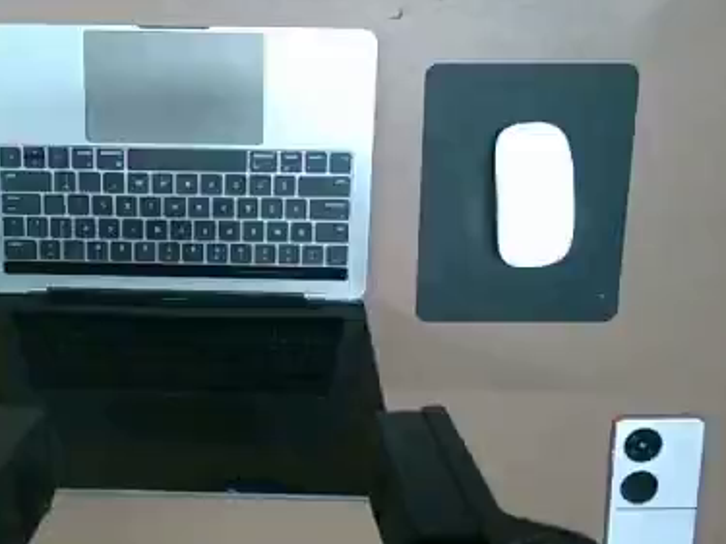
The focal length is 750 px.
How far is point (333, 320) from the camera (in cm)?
57.9
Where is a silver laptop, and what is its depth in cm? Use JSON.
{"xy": [159, 157], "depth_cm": 58.1}
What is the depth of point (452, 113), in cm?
57.5
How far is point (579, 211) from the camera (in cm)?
58.9
